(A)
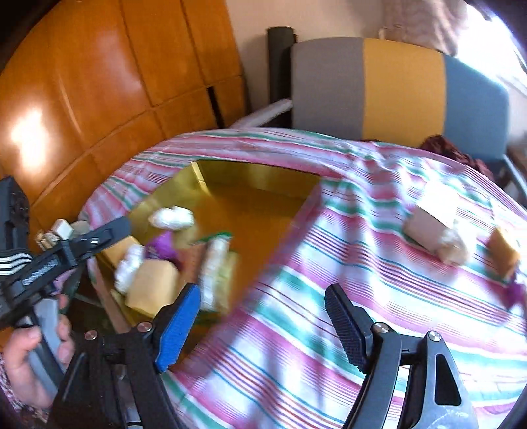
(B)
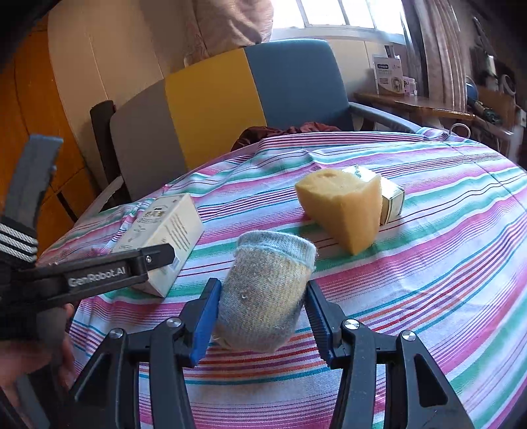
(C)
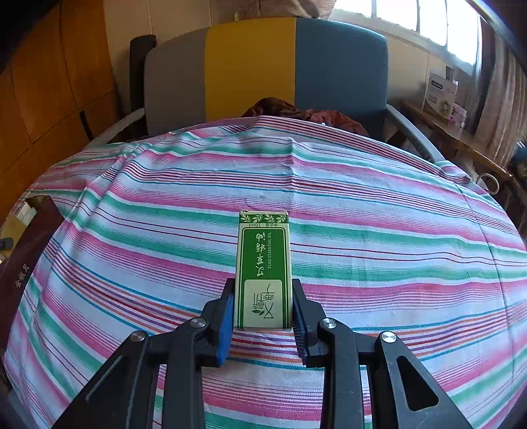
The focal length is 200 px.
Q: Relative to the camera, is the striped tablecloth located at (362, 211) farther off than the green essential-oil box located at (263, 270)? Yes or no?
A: yes
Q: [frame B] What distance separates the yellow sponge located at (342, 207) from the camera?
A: approximately 13.5 cm
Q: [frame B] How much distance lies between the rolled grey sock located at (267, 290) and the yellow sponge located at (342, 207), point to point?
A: approximately 8.0 cm
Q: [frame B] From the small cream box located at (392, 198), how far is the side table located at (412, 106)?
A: approximately 71.8 cm
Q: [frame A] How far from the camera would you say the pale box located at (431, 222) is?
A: approximately 17.7 cm
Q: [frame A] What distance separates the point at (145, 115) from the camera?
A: approximately 74.6 cm
